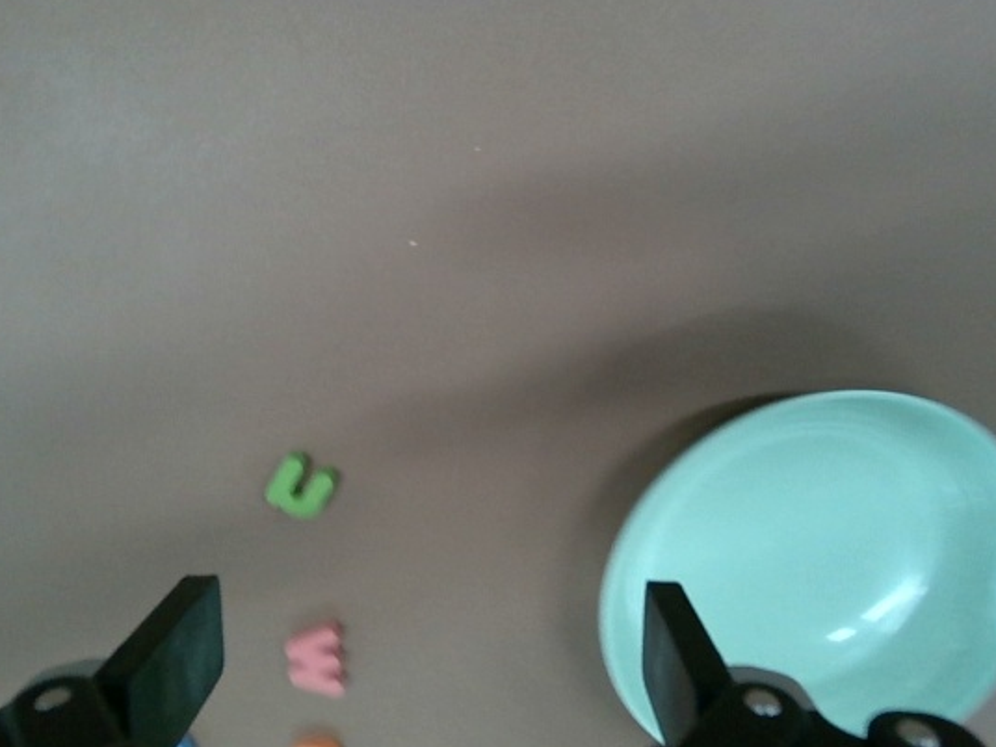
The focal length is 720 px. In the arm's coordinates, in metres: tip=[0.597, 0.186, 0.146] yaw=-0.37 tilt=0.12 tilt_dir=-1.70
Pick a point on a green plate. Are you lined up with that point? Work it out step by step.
Green plate: at (835, 556)
Where the gripper would land: (447, 395)
Gap right in the image ≈ 0.177 m
Gap up in the image ≈ -0.083 m
Image right, in the arm's axes = (cos(yaw), sin(yaw)) = (cos(-0.37), sin(-0.37)) = (0.932, -0.362)
Image up, in the arm's axes = (-sin(yaw), cos(yaw)) = (0.362, 0.932)
Move = gap right × image right + gap up × image up = 0.177 × (0.932, -0.362) + (-0.083) × (0.362, 0.932) = (0.135, -0.141) m
Goal = tip + move = (0.597, 0.186) + (0.135, -0.141) = (0.732, 0.045) m
Length of the move = √(0.135² + (-0.141)²) = 0.195 m
Lined up (within 0.02 m)? 0.195 ≥ 0.02, so no
